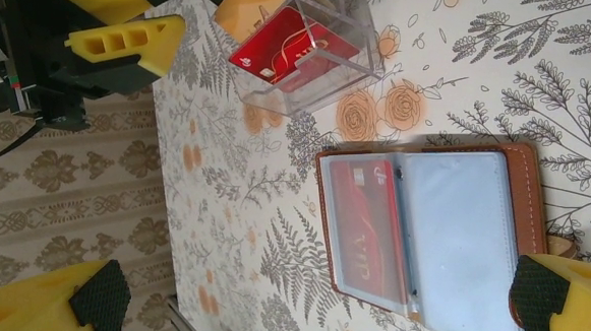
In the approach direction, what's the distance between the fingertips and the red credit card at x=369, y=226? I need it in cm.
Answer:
12.7 cm
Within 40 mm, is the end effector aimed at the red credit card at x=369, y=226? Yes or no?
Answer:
No
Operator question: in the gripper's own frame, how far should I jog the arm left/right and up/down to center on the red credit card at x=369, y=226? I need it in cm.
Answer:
3.3 cm to the right, 9.0 cm down
